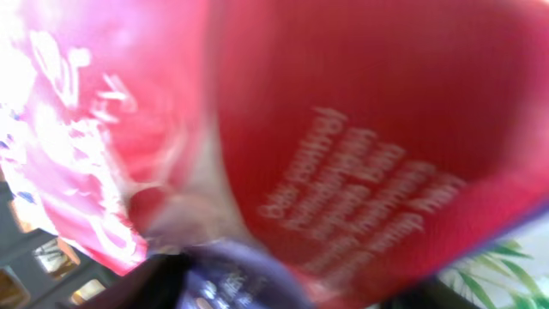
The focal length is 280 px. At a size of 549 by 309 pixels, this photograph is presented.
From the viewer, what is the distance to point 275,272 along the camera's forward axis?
65 millimetres

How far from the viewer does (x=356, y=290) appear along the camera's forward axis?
63 millimetres

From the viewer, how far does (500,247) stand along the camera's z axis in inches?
3.35

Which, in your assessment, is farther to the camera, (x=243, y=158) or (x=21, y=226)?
(x=21, y=226)

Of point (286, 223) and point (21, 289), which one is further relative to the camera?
point (21, 289)

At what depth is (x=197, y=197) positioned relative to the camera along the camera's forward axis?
6.3cm

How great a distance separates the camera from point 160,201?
0.067m

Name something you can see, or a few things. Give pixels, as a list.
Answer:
- red packet (360, 129)

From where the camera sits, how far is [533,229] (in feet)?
0.263

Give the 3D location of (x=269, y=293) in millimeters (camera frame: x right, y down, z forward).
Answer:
(-1, 34, 68)

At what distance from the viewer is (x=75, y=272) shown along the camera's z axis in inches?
5.71

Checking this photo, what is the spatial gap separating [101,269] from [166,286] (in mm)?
114

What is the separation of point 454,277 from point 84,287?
170 mm

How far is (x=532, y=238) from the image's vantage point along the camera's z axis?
3.17 inches

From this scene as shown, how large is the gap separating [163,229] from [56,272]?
0.116 metres

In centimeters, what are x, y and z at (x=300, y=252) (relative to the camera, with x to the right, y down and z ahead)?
(0.6, 2.2, 6.2)

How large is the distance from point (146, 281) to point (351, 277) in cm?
4.7
